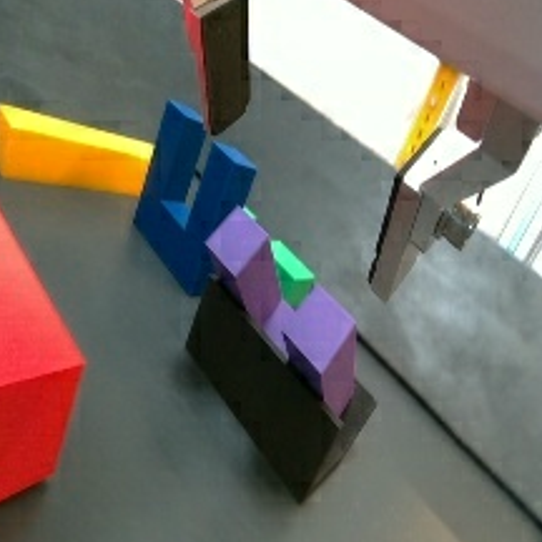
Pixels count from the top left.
I need to know: is point <139, 104> over 1 m from the camera?
no

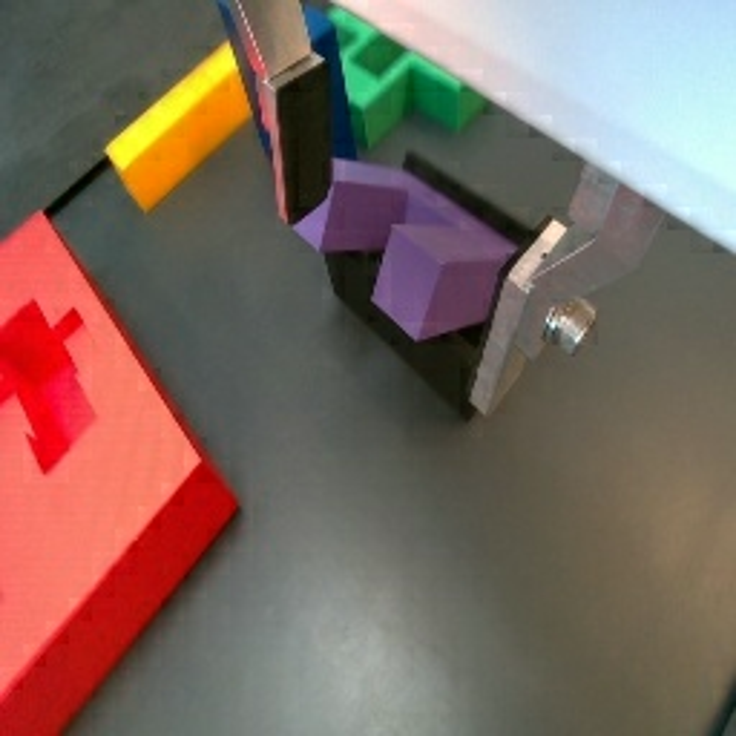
I need to know: is point <622, 536> over 0.5 m from the camera?
no

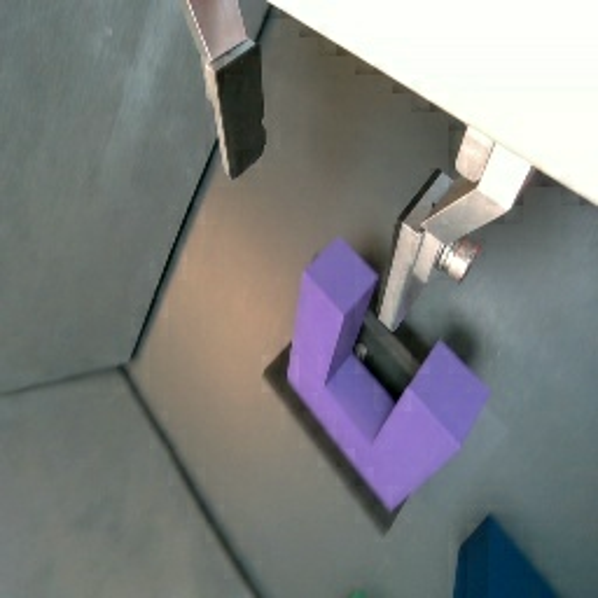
I need to know: is point <475, 237> over 0.3 m from the camera?
no

